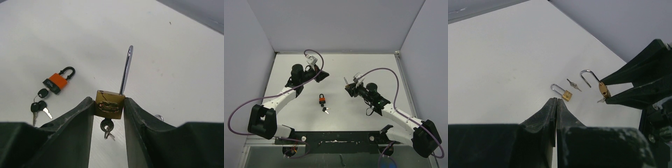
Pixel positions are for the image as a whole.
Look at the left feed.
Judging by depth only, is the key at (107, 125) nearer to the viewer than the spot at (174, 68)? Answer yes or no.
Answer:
Yes.
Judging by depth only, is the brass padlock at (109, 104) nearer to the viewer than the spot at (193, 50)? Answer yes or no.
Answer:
Yes.
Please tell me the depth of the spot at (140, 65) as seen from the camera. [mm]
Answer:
Approx. 387 mm.
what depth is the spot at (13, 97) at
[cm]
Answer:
Approx. 34.2 cm.
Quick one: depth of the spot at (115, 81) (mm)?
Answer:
Approx. 362 mm.
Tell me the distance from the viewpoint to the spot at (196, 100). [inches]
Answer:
Approx. 13.3 in.
